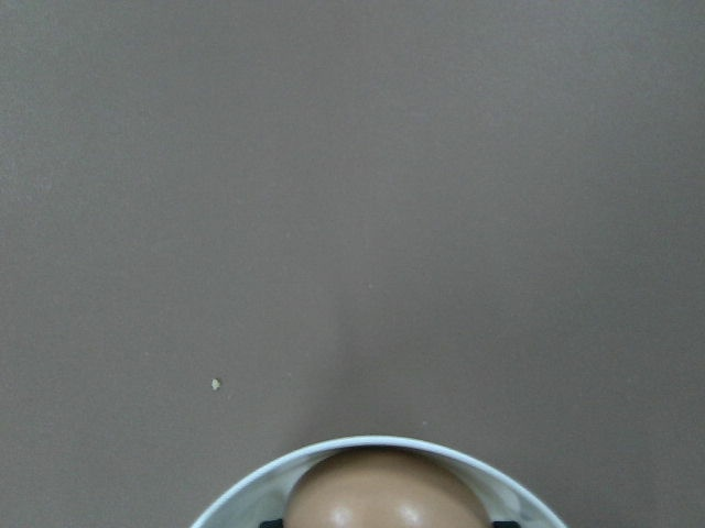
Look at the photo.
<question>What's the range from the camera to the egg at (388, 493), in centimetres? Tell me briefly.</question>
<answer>Somewhere near 14.3 cm.</answer>
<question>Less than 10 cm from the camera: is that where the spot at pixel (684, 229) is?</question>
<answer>Nope.</answer>
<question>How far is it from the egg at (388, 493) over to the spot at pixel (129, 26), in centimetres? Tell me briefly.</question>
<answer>About 18.2 cm, straight-line.</answer>
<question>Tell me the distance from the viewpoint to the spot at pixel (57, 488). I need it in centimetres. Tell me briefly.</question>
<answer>Estimated at 17.0 cm.</answer>
